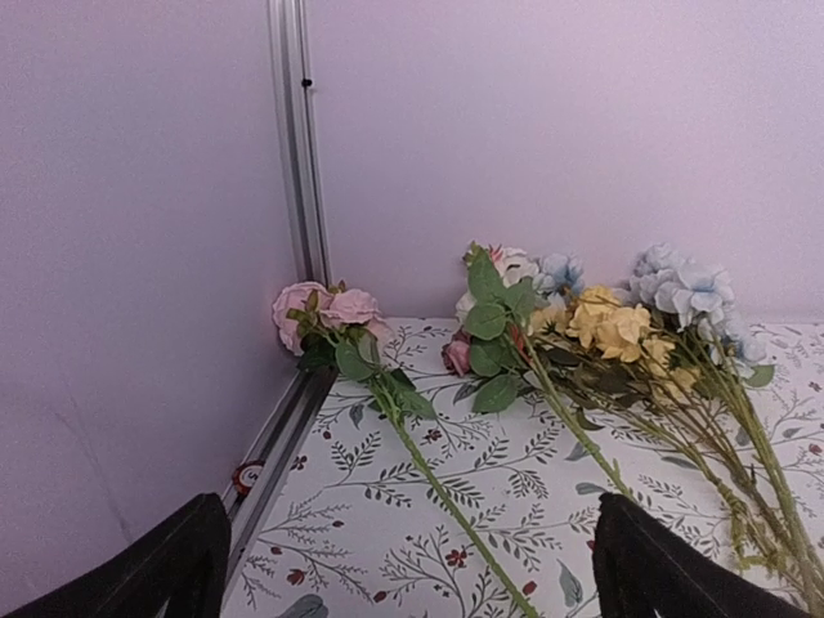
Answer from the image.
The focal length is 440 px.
1. Looking through the camera, which side of the yellow flower seen at column 622, row 328 does the pink rose seen at column 353, row 305 not sit on, left or right?
right
2. The arm nudges the pink rose seen at column 353, row 305 directly toward the pale blue flower seen at column 559, row 271. In which image direction does the pink rose seen at column 353, row 305 move, left or right?
right
